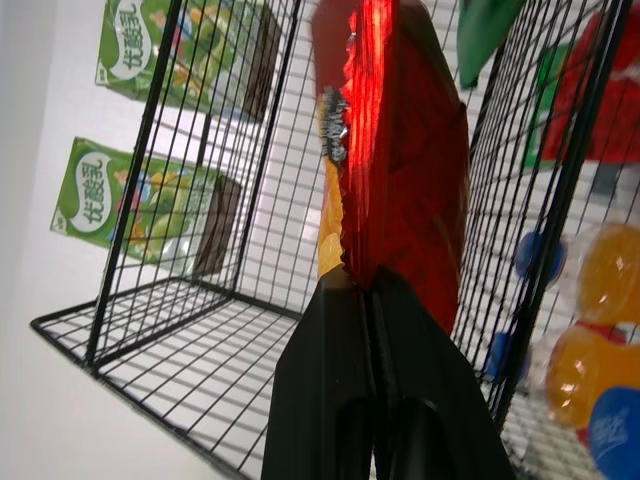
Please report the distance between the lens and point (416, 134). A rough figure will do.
In this image, the depth of point (416, 134) is roughly 11 cm.
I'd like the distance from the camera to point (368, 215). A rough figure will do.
From the viewpoint of this photo, point (368, 215) is 8 cm away.
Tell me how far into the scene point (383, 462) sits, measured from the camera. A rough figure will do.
In this image, the depth of point (383, 462) is roughly 6 cm.
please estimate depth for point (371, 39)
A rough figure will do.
From where the picture was taken, point (371, 39) is about 8 cm away.
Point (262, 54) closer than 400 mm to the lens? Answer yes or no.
yes
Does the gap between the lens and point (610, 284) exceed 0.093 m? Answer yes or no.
yes
